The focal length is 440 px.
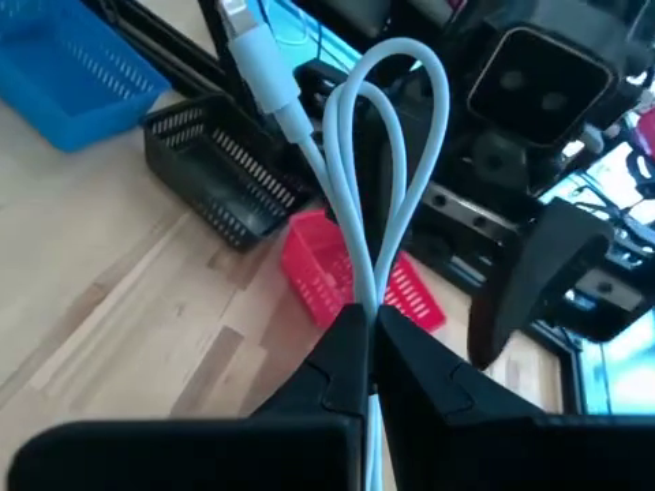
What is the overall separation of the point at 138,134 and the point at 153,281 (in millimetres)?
169

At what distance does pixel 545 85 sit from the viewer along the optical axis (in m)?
0.169

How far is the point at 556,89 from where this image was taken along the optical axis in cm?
16.8

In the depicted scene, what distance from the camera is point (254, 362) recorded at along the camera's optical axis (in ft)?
1.223

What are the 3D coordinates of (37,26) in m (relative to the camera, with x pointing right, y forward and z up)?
(-0.280, 0.426, 0.211)

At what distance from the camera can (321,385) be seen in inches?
2.60

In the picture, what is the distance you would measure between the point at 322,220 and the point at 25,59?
323 millimetres

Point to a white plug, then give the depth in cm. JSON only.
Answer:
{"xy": [257, 62], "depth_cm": 9.3}

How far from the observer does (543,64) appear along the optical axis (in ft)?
0.537

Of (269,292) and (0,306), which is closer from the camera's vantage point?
(0,306)

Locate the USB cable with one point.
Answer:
(381, 150)

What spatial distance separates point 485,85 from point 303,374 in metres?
0.155

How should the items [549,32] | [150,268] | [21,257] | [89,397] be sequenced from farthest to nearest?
[150,268] > [21,257] > [89,397] > [549,32]

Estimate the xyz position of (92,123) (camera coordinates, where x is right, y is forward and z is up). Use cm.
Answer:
(-20.5, 38.5, 10.6)

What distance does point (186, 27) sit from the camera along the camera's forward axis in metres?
0.572

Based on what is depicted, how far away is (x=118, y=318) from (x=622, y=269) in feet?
1.075

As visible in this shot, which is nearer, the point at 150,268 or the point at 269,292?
the point at 150,268

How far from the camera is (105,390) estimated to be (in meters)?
0.306

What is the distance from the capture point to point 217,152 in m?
0.480
